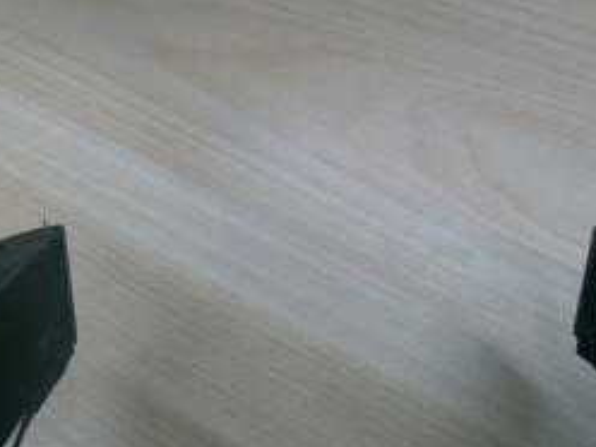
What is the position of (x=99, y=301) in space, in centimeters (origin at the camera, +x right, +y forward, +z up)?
(-4.5, 11.7, -1.8)

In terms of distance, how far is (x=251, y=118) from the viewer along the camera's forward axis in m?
0.14

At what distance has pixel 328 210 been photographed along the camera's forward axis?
12.8 cm

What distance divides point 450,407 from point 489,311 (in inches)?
0.90

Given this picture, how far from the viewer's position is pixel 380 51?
151 mm

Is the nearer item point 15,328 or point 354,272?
point 15,328

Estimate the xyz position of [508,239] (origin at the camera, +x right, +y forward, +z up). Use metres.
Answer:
(0.049, 0.125, -0.004)

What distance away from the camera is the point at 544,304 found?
118 mm

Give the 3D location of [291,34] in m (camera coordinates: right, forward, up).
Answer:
(-0.002, 0.154, 0.056)

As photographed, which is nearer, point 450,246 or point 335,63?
point 450,246

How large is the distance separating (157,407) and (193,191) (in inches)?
2.02

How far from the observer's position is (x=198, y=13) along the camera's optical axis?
158mm

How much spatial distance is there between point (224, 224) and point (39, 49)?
84 millimetres

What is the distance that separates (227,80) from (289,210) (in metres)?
0.04

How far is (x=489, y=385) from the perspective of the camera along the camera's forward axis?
11.0 cm

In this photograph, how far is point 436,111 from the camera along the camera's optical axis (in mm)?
141

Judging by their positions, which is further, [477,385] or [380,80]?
[380,80]

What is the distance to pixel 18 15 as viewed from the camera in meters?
0.16

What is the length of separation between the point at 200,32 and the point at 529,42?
0.320 ft

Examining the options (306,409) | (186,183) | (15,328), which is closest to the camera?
(15,328)

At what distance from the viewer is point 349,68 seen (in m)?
0.15

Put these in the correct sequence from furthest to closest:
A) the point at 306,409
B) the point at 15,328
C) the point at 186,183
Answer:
the point at 186,183 > the point at 306,409 > the point at 15,328
